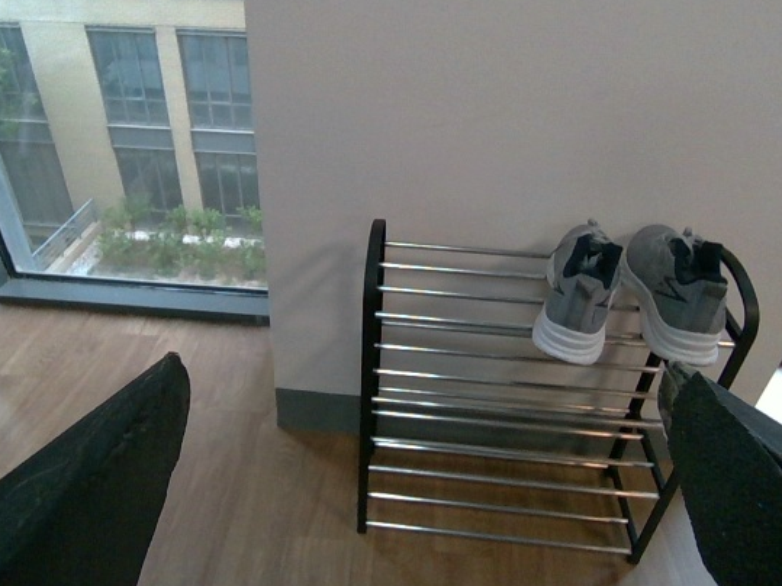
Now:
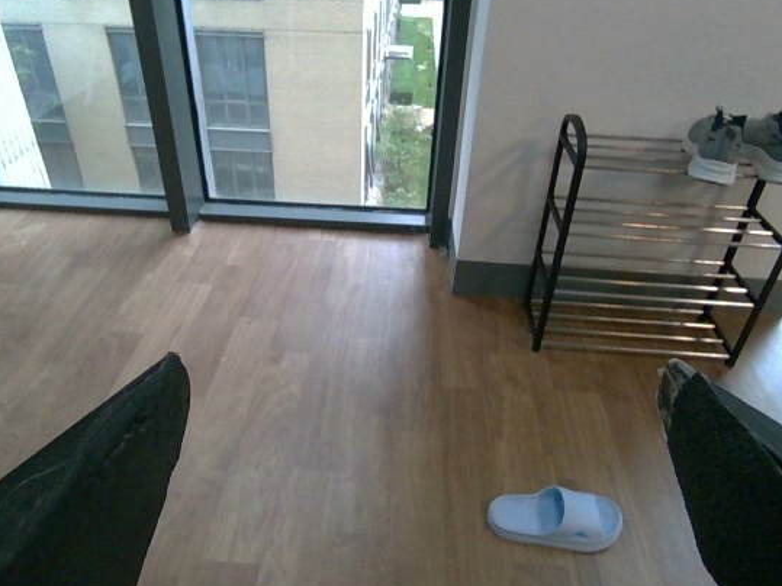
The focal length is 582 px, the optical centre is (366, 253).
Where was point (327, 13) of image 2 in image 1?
hidden
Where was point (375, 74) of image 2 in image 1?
hidden
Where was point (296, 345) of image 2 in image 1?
hidden
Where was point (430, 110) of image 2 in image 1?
hidden
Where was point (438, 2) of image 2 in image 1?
hidden
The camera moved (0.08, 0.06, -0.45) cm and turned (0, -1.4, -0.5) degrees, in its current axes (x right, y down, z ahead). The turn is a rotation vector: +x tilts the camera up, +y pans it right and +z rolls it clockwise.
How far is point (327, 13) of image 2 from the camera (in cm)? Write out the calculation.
Same point in image 1: hidden, so can't triangulate
Depth ≈ 153.8 cm
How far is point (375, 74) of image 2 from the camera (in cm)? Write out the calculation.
Same point in image 1: hidden, so can't triangulate
Depth ≈ 161.2 cm
